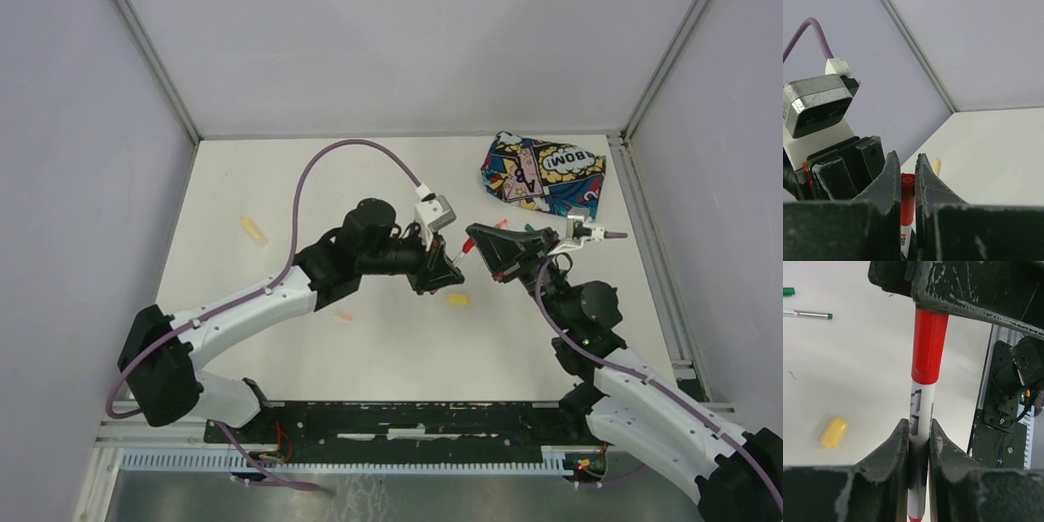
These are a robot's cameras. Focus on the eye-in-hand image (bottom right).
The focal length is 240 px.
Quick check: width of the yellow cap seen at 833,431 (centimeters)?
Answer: 2.6 cm
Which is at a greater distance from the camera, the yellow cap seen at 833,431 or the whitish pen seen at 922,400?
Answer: the yellow cap
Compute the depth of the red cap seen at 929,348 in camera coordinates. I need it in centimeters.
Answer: 8.5 cm
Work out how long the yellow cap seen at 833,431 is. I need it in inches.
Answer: 1.8 in
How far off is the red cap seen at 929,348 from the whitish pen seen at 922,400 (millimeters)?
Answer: 23 mm
